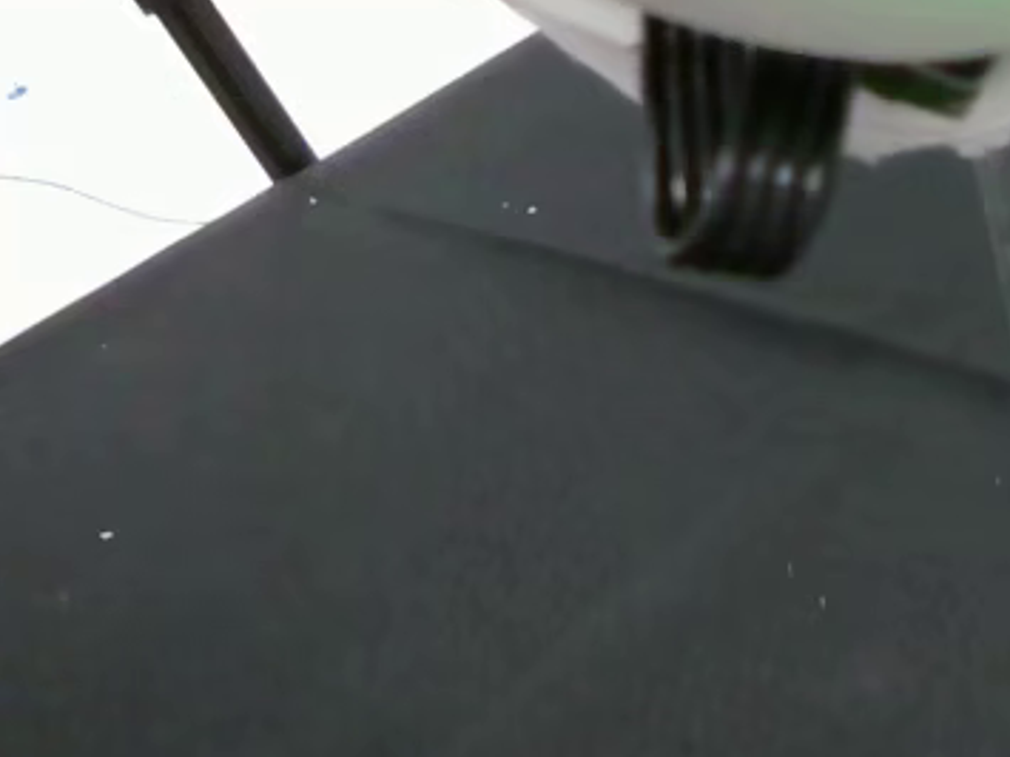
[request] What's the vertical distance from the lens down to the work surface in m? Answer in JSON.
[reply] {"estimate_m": 0.28}
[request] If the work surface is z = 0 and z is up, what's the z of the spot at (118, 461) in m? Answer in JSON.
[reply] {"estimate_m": 0.00}
